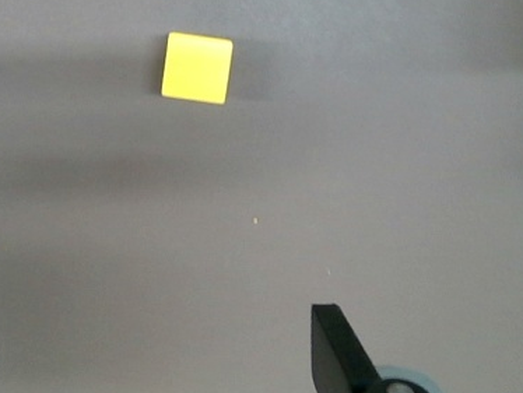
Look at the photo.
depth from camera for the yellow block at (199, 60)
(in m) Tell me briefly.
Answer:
The distance between the lens and the yellow block at (199, 60) is 0.421 meters.
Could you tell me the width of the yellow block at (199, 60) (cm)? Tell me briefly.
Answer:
Edge to edge, the yellow block at (199, 60) spans 4.9 centimeters.
